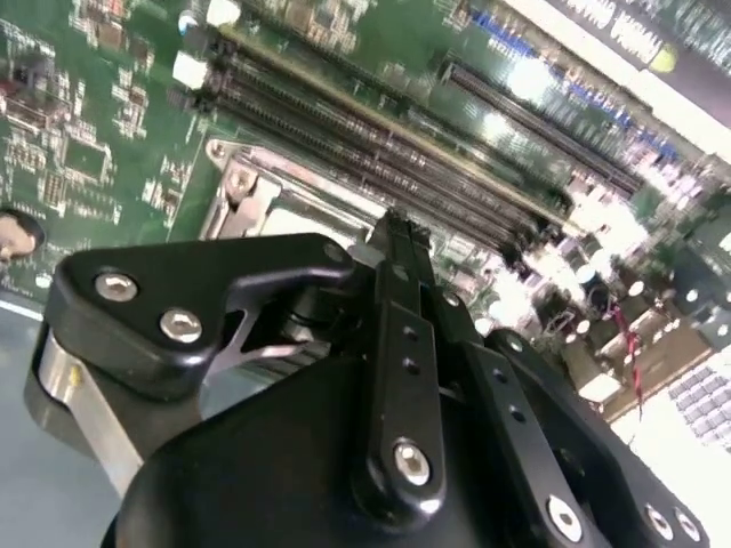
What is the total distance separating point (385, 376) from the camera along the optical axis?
0.076 m

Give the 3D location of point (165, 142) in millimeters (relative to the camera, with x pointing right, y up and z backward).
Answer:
(-76, 50, -172)

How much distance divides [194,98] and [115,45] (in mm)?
35

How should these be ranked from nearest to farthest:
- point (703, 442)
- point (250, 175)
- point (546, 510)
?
point (546, 510) < point (250, 175) < point (703, 442)

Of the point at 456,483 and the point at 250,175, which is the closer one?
the point at 456,483

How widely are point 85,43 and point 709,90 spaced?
0.593 ft

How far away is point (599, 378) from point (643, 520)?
0.149 metres

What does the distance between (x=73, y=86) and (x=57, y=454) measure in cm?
14.4

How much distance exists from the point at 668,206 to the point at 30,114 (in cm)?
24.4

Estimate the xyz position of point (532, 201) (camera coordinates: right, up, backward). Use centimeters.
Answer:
(5.6, 2.3, -15.0)

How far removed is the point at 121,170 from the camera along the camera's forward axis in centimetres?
18.0

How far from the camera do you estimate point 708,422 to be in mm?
254

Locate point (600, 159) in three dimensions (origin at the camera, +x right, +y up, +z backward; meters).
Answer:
(0.086, 0.041, -0.164)

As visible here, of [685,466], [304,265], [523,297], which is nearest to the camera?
[304,265]

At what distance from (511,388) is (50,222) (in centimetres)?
20.0

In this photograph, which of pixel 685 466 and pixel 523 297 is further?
pixel 685 466

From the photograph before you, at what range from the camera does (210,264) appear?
3.46 inches

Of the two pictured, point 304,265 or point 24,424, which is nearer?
point 304,265

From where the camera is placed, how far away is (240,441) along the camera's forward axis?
0.201ft

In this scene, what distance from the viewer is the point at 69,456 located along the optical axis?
183 mm

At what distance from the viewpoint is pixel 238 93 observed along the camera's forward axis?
0.157 metres

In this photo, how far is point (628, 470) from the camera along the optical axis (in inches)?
3.32

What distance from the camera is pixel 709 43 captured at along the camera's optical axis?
14.9 centimetres
